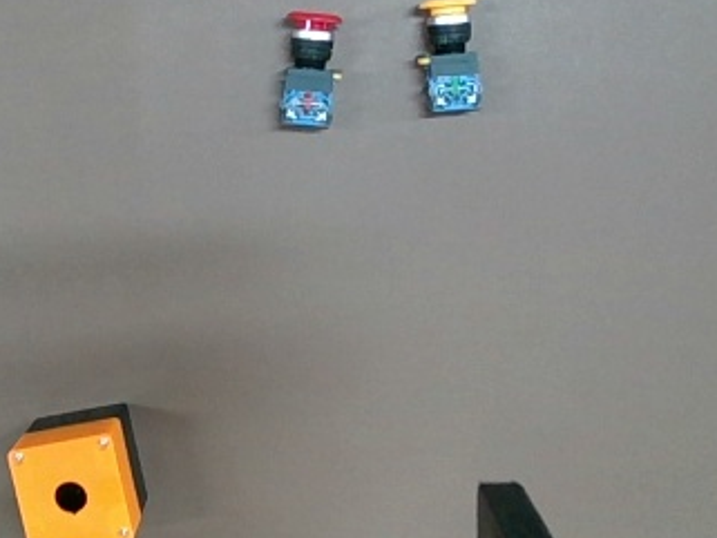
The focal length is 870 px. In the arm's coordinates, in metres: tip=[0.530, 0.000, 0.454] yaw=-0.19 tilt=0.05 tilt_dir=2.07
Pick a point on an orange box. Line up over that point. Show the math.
Orange box: pixel (81, 483)
Where the gripper would land: (280, 222)
Gap right in the picture: about -0.133 m
Gap up in the picture: about -0.166 m
Picture right, in the arm's axes = (cos(yaw), sin(yaw)) = (cos(-0.19), sin(-0.19)) = (0.982, -0.189)
Picture up, in the arm's axes = (-sin(yaw), cos(yaw)) = (0.189, 0.982)
Move = gap right * picture right + gap up * picture up = -0.133 * (0.982, -0.189) + (-0.166) * (0.189, 0.982) = (-0.162, -0.138) m
New position = tip + move = (0.530, 0.000) + (-0.162, -0.138) = (0.368, -0.138) m
Distance to move = sqrt((-0.162)^2 + (-0.138)^2) = 0.213 m
Lined up to begin with (within 0.02 m)? 0.213 >= 0.02, so no
